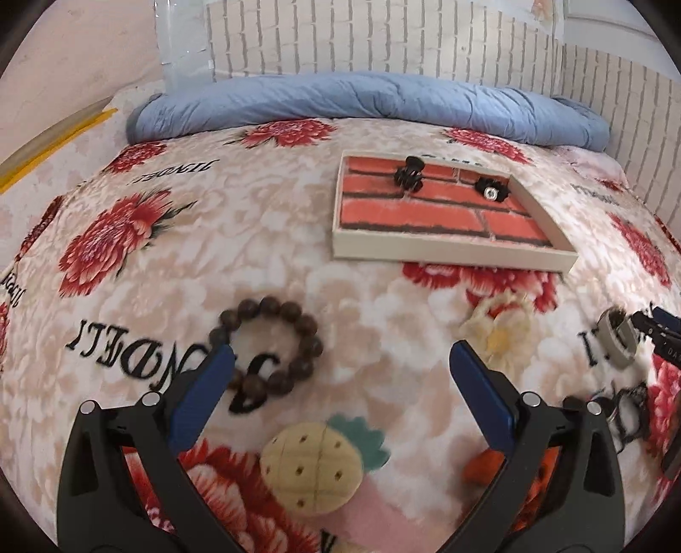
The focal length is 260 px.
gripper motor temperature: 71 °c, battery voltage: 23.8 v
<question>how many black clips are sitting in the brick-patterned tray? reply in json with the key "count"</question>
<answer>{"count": 2}</answer>
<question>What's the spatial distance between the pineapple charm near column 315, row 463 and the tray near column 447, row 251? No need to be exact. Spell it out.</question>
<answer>twenty-three centimetres</answer>
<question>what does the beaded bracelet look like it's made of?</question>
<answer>dark brown wooden beads</answer>
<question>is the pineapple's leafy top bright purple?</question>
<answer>no, its leafy top is a teal green.</answer>
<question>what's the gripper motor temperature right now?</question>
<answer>71 °c</answer>
